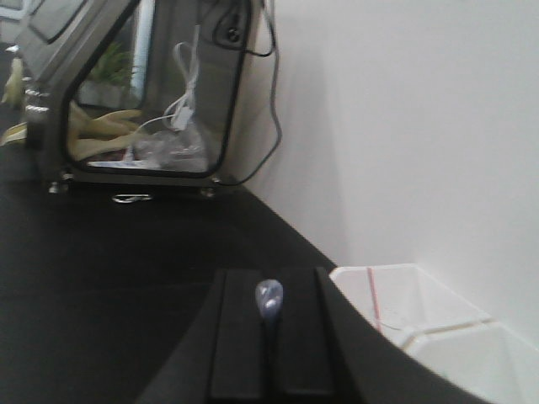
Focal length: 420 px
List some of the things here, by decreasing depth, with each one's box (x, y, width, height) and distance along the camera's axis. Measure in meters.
1. yellow rubber glove: [0, 103, 146, 58]; 1.173 m
2. clear plastic bag: [133, 120, 76, 53]; 1.085 m
3. white cable: [134, 24, 66, 110]; 1.014 m
4. white plastic bin: [330, 264, 161, 83]; 0.716 m
5. white plastic bin: [405, 323, 134, 81]; 0.606 m

